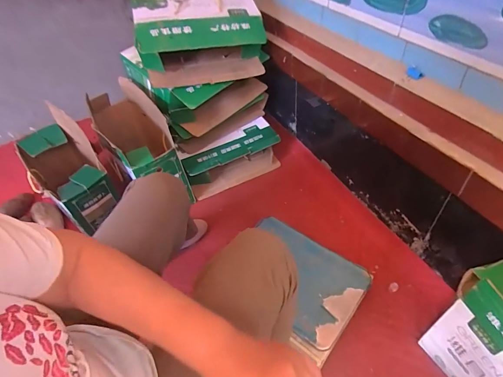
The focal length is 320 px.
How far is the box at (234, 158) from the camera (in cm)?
114.8
